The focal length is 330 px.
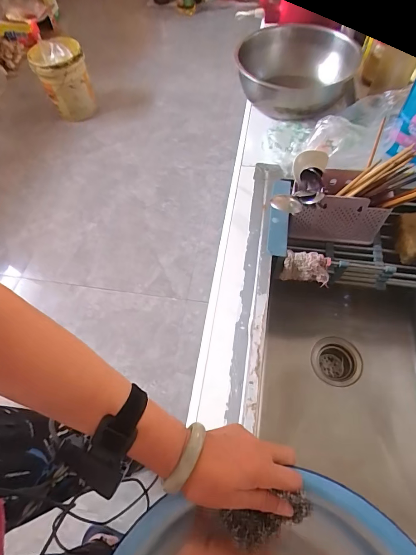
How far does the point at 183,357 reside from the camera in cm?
132.5

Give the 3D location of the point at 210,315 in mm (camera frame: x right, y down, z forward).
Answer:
(4, 68, 580)

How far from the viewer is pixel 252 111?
86.1 cm

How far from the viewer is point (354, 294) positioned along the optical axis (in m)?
0.889

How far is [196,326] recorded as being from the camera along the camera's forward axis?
4.481 ft

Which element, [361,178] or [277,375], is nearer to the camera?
[361,178]

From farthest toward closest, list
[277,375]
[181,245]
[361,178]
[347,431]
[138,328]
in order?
[181,245] > [138,328] > [277,375] > [347,431] > [361,178]

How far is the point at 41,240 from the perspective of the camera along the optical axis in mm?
1685

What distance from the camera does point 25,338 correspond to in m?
0.281

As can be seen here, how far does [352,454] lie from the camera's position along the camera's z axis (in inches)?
23.89

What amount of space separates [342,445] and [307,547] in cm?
26.2

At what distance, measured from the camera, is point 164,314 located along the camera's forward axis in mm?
1433

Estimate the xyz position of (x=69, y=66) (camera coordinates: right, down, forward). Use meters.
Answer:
(-0.811, -1.230, 1.901)

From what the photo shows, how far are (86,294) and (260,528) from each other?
133.6 cm

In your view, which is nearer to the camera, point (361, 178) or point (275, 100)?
point (361, 178)

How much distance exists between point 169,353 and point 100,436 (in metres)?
1.059

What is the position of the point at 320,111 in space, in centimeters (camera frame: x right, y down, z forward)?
(25.4, -37.5, 73.8)

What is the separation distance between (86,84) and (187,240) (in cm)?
127.1

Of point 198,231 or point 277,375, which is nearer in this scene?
point 277,375

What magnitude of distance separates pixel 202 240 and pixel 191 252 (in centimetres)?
8.2

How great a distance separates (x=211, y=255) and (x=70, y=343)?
1.280m

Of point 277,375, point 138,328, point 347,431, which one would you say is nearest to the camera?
point 347,431

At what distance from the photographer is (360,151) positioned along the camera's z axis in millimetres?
647
